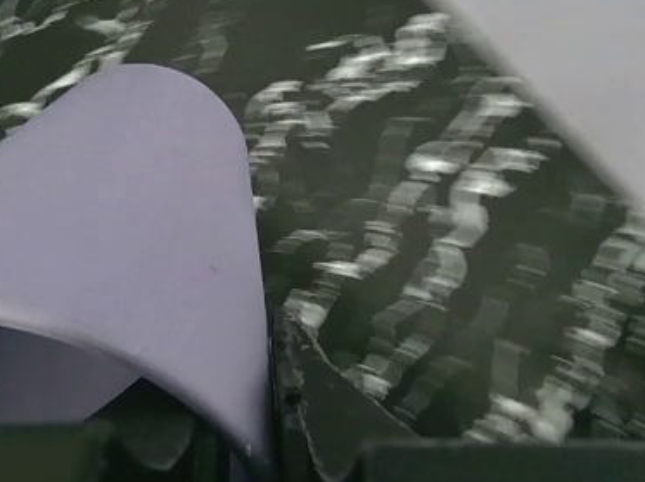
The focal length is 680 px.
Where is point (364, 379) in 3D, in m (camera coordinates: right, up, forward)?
(0.027, -0.093, 0.459)

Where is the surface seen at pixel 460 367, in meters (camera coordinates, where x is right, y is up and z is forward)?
(0.096, -0.088, 0.482)

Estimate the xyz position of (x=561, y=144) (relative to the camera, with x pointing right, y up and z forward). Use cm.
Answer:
(17.9, 7.3, 52.2)

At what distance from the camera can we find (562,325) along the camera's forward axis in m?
0.512

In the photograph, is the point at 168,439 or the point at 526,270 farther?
the point at 526,270

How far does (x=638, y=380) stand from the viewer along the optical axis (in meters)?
0.530

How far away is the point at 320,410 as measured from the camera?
8.8cm

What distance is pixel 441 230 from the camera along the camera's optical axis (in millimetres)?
485

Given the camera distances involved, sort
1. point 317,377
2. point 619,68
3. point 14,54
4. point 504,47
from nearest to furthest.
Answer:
point 317,377, point 14,54, point 619,68, point 504,47

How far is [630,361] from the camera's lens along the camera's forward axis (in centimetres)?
52.9

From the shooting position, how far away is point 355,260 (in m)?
0.462

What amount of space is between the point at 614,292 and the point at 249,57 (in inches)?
12.76

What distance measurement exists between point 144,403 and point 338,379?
0.094 ft

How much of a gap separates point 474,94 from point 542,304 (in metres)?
0.162

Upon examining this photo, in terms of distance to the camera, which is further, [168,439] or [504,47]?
[504,47]

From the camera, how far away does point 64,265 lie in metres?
0.093

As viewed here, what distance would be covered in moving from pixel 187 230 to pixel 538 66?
0.428 m

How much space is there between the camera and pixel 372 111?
1.554 ft

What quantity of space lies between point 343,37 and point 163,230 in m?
0.387

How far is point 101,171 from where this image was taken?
0.393ft

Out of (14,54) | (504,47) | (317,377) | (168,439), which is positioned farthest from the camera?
(504,47)

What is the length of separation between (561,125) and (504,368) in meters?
0.188
